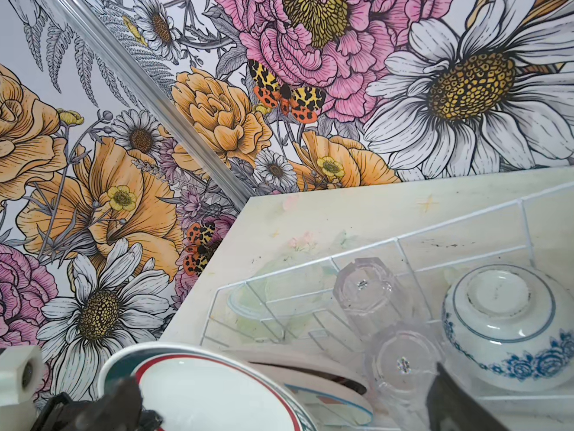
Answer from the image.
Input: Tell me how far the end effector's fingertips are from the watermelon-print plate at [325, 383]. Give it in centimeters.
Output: ~18.9 centimeters.
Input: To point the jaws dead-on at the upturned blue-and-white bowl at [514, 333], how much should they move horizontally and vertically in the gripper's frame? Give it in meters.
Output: Right by 0.192 meters, down by 0.092 meters.
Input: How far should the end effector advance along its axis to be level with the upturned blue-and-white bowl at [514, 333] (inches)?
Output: ~4.4 inches.
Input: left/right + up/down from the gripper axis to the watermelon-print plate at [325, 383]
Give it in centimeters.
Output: Right by 4.0 centimeters, down by 14.7 centimeters.
